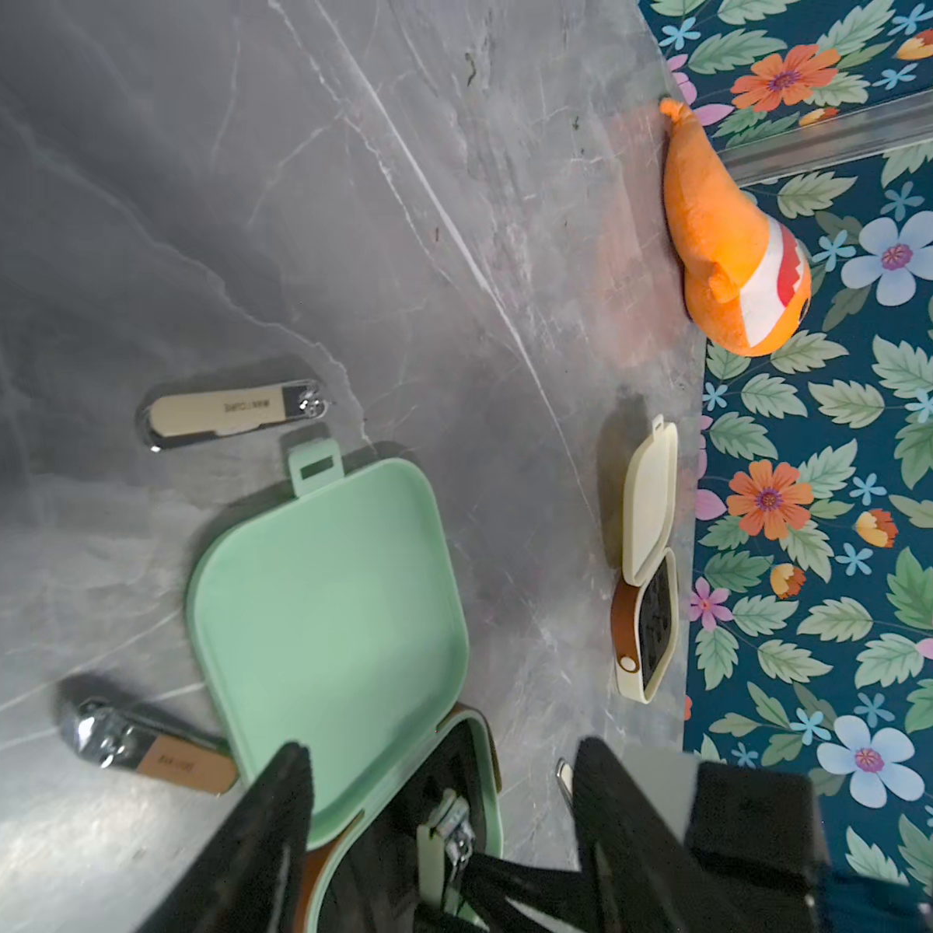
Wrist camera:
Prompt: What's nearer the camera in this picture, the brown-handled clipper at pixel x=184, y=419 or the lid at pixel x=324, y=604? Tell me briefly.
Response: Pretty sure it's the brown-handled clipper.

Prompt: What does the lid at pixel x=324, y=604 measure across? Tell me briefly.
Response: Something like 11.2cm.

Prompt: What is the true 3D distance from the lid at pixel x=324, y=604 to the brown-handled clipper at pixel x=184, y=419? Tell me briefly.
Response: Roughly 8.0cm.

